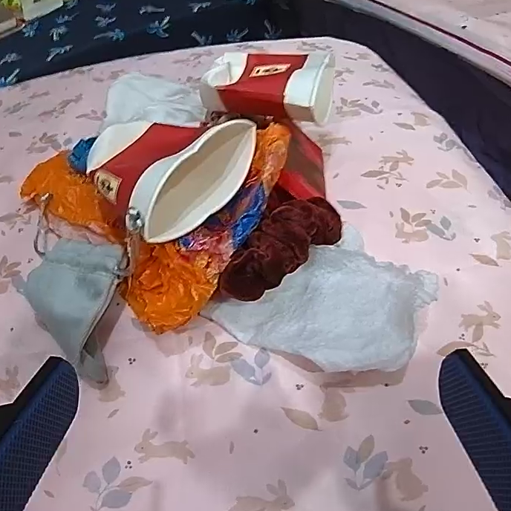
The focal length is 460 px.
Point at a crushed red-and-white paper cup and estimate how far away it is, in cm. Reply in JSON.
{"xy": [180, 180], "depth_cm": 23.2}
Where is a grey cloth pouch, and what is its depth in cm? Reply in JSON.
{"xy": [72, 295], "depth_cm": 24.9}
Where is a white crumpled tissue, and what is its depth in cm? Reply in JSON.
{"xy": [328, 314], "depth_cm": 23.7}
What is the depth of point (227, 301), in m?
0.25
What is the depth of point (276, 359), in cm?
24.0
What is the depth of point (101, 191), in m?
0.25
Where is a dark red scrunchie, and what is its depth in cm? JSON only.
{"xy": [280, 243], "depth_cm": 23.6}
